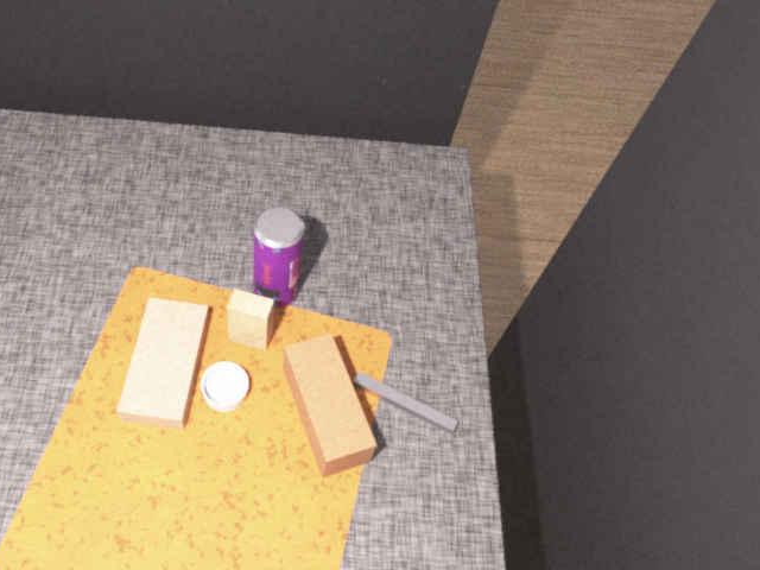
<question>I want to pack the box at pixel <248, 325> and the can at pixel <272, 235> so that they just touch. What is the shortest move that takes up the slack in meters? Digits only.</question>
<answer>0.03</answer>
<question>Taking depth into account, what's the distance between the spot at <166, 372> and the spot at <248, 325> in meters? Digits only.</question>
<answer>0.10</answer>
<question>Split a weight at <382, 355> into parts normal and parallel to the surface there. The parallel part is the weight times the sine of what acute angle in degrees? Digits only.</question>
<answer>3</answer>
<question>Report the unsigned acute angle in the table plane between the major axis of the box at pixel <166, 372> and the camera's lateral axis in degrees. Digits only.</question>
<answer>86</answer>
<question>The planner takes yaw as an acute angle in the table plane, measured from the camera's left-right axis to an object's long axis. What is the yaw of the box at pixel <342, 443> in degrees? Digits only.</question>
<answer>68</answer>
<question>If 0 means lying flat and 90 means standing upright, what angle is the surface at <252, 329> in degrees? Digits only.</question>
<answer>90</answer>
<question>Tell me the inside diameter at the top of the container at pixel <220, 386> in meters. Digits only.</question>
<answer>0.05</answer>
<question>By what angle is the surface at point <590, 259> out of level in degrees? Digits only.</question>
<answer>90</answer>
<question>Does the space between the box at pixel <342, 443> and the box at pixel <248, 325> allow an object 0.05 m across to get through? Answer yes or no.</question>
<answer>No</answer>
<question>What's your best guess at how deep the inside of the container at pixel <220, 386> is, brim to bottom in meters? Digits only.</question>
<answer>0.02</answer>
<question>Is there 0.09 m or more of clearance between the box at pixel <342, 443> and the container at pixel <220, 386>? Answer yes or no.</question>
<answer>No</answer>
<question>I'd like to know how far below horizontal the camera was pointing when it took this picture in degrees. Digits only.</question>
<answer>57</answer>
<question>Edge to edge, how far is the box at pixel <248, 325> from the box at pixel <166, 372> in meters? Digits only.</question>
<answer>0.03</answer>
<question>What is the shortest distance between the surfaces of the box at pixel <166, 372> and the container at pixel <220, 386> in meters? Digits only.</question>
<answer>0.01</answer>
